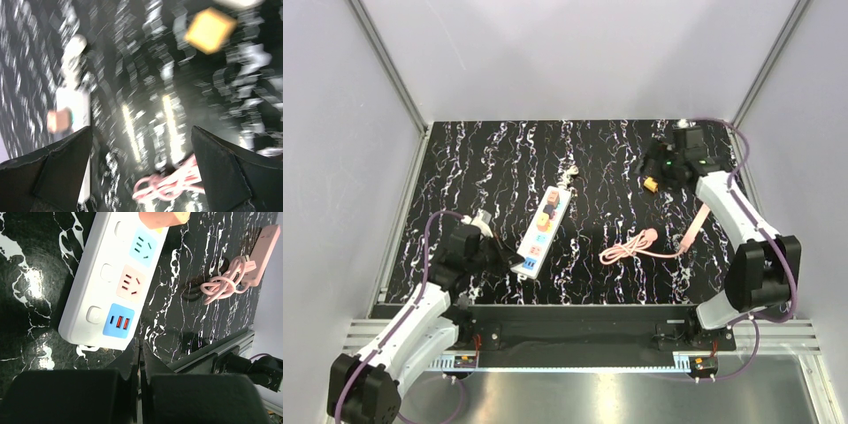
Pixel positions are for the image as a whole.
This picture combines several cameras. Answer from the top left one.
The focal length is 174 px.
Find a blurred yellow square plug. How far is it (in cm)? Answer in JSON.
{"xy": [209, 30], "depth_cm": 23.0}
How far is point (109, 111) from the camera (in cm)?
37.8
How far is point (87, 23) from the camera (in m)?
0.353
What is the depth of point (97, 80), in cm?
37.5
